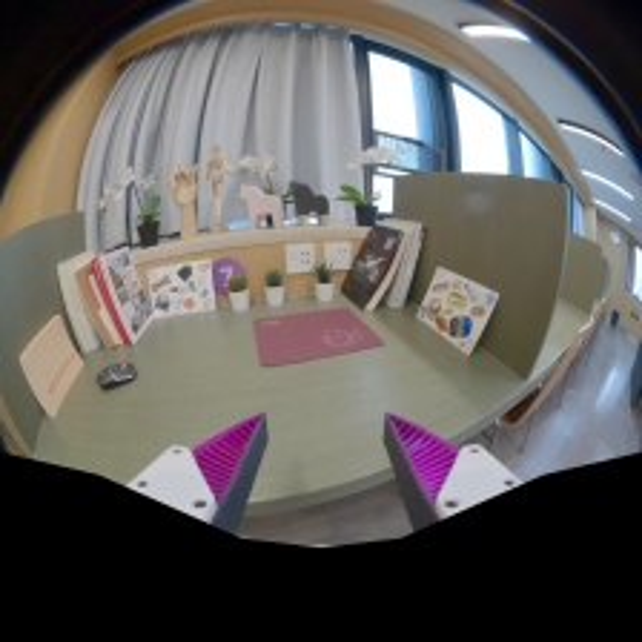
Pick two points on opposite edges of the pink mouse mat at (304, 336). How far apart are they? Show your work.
Real size ≈ 25.8 cm
Endpoints: (256, 344), (366, 328)
Apparent size = √((366 - 256)² + (344 - 328)²) = 111 px
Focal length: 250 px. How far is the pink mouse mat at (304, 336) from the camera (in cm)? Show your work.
Distance from the camera = focal length × real size / apparent size = 250 × 25.8 / 111 = 58.1 cm
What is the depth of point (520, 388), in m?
0.36
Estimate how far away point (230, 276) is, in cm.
70.1
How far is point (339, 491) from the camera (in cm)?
25.4
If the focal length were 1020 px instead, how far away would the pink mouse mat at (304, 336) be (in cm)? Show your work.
Distance from the camera = focal length × real size / apparent size = 1020 × 25.8 / 111 = 237.1 cm
